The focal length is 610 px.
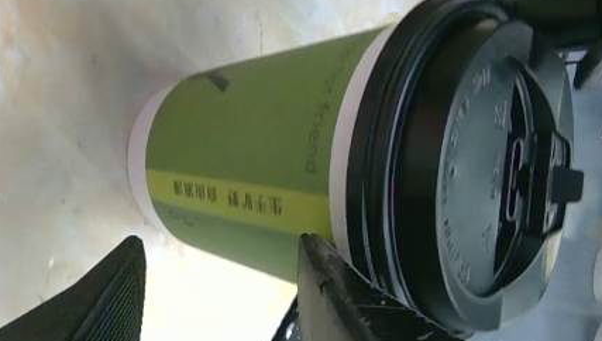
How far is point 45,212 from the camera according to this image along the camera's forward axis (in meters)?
0.186

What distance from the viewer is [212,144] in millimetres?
178

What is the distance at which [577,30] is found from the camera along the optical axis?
0.427 meters

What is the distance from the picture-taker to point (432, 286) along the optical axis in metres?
0.139

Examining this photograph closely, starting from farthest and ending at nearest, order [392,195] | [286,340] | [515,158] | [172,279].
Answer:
[286,340] > [172,279] > [515,158] > [392,195]

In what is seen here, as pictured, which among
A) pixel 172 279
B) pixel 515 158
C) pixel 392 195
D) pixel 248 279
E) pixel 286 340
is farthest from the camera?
pixel 286 340

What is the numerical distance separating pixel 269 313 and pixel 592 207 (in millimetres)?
500

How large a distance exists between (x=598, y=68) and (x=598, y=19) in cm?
29.3

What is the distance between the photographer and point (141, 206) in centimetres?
21.5

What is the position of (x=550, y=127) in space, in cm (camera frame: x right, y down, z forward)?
(6.5, -1.1, 17.0)

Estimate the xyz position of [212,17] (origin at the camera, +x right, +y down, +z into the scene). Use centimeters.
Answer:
(-3.6, -6.1, 24.0)

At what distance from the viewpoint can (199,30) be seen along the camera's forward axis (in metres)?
0.236

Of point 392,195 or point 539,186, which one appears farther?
point 539,186

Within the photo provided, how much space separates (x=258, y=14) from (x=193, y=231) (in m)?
0.111

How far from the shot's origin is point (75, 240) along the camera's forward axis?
0.642 ft

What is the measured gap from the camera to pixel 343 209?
139 mm

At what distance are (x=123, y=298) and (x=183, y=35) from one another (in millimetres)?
143

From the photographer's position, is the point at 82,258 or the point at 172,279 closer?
the point at 82,258

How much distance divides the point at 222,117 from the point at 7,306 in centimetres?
8.8

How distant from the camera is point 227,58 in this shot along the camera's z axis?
0.248 m

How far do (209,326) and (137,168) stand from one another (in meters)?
0.078

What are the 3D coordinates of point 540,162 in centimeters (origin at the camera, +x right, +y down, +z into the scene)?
(6.3, -0.2, 17.1)

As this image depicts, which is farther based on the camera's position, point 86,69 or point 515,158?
point 86,69
